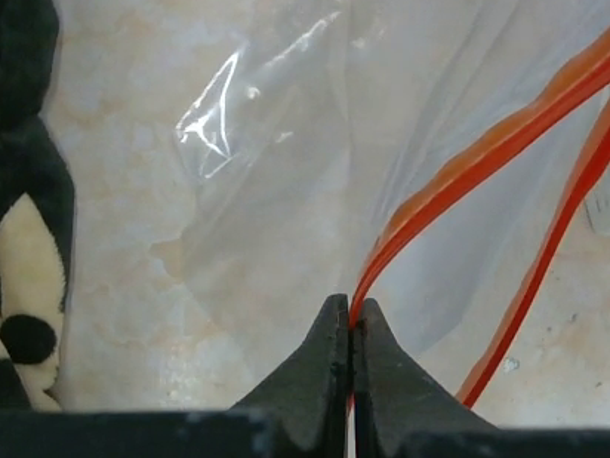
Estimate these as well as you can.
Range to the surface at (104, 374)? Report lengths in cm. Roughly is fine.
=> 35 cm
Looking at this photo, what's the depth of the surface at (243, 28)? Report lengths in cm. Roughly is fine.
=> 38 cm
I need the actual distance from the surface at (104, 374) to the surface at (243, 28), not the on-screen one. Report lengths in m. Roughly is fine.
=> 0.23 m
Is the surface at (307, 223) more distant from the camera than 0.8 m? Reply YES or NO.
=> NO
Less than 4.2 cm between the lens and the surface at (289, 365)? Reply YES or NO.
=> NO
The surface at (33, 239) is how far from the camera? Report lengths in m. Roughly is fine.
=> 0.35 m
